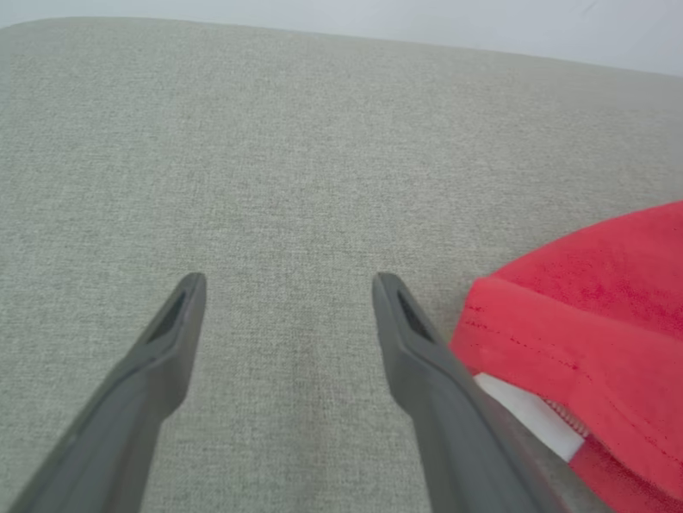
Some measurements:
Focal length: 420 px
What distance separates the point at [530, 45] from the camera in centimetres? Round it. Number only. 55
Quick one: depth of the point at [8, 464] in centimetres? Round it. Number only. 13
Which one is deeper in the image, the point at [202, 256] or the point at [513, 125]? point at [513, 125]
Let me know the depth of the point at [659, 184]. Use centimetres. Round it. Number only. 26
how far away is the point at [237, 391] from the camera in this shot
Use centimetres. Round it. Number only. 15
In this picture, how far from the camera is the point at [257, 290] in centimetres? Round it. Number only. 17
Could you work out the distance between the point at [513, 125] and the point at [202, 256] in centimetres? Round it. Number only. 21
